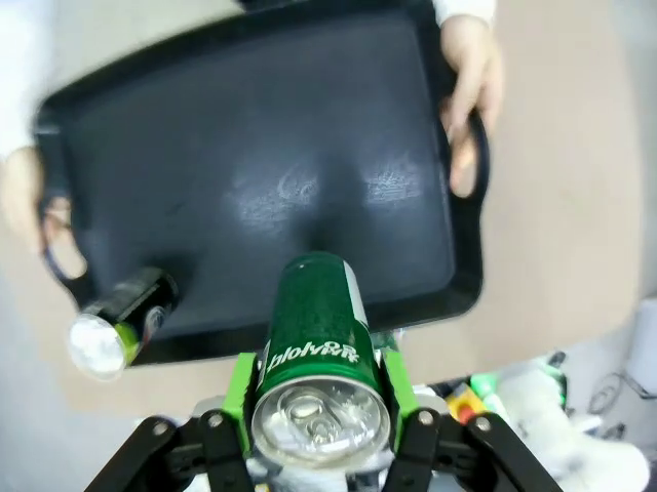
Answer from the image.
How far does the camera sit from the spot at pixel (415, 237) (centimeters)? I'd estimate 33.5 centimeters.
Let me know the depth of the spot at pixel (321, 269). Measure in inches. That's 8.1 inches.
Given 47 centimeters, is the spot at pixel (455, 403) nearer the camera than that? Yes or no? no
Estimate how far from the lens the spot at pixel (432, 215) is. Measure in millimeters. That's 330 millimeters.
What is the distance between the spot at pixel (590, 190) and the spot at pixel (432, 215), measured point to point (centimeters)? Around 36.1 centimeters, point to point.
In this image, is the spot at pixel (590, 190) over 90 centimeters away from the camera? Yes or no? no
